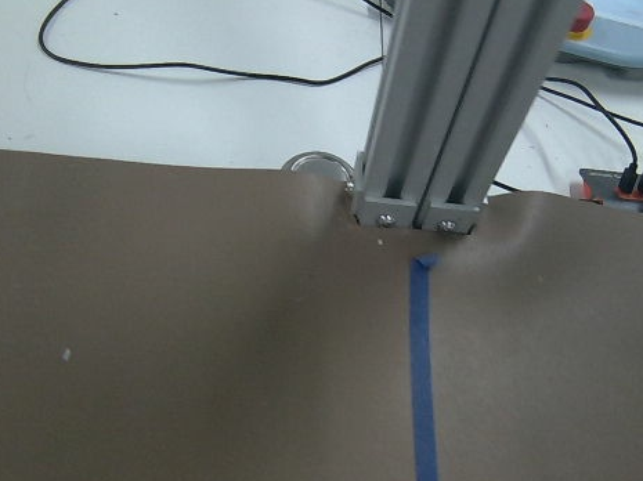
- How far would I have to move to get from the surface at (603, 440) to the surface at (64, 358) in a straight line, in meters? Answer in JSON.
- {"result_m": 0.234}
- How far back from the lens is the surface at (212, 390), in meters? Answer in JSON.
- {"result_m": 0.277}
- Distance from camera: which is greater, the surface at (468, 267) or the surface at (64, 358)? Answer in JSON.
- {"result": "surface at (468, 267)"}
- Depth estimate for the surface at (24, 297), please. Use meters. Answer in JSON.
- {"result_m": 0.281}
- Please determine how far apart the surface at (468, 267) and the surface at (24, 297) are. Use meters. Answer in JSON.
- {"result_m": 0.201}
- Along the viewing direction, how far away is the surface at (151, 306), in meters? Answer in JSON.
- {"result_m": 0.279}
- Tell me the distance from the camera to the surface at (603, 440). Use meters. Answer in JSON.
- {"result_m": 0.274}
